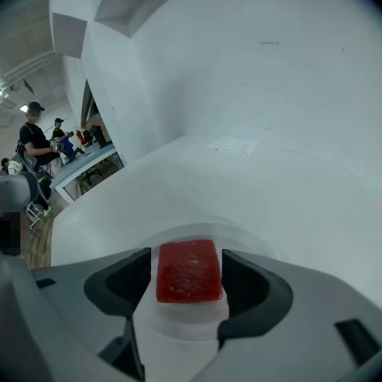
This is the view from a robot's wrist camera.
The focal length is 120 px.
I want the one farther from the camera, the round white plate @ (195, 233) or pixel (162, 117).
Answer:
pixel (162, 117)
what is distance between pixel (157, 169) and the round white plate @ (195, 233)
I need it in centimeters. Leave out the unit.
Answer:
22
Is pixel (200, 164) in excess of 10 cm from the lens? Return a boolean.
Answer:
true
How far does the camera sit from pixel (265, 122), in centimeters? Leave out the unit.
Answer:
27
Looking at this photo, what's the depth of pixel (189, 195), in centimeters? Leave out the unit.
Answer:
22
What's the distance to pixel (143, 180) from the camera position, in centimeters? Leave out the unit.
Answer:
29
